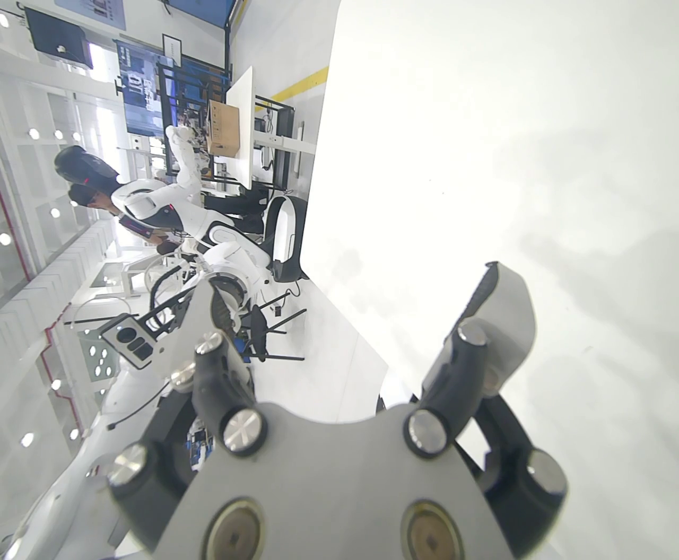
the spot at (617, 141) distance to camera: 177 mm
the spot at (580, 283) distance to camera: 197 mm
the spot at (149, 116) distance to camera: 3881 mm
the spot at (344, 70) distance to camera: 463 mm
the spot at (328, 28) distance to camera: 1676 mm
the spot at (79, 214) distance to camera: 4803 mm
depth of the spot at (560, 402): 209 mm
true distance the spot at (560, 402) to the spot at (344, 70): 591 mm
